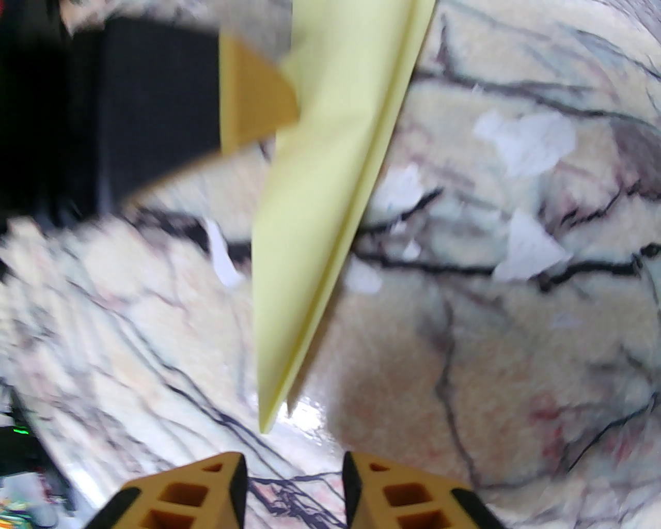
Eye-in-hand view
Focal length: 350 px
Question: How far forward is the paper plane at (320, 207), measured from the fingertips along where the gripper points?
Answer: 4.2 centimeters along the approach axis.

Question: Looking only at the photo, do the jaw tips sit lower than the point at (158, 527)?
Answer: No.

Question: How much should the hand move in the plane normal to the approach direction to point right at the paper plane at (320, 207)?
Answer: Move 0.4 centimeters to the right and 5.3 centimeters up.

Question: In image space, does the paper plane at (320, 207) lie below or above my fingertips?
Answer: In the image, the paper plane at (320, 207) is above the fingertips.

